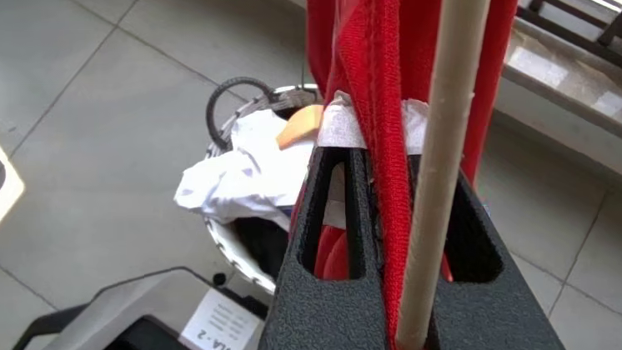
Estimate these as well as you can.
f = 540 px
how far point x=208, y=41 from point x=23, y=138
[m] Answer in a sentence. The vector from point x=208, y=41 to point x=23, y=138 has a length of 0.49 meters.
how far point x=540, y=265 from point x=113, y=79
[m] Answer in a sentence. The vector from point x=540, y=265 to point x=113, y=79 has a length of 1.05 meters.
how far point x=191, y=107 from point x=202, y=303
[m] Answer in a sentence. The vector from point x=191, y=107 to point x=202, y=303 has a length of 0.54 meters.
Which is nearer to the camera, would you say: point x=595, y=156 or point x=113, y=79? Answer in a sentence. Depth-wise, of point x=595, y=156 and point x=113, y=79, the nearer is point x=595, y=156.
What depth would a depth sensor at the camera report for point x=202, y=303 (m)? Answer in a sentence. The scene depth at point x=202, y=303 is 0.90 meters.
Is point x=23, y=138 at a shallower depth than point x=540, y=265? No.
How far off is point x=208, y=41 from whoever took this picture (m)? Answer in a sentence. Relative to the camera, point x=208, y=41 sits at a depth of 1.32 meters.
What's the camera's distance to point x=191, y=107 (m)? Answer in a sentence. Point x=191, y=107 has a depth from the camera of 1.28 meters.
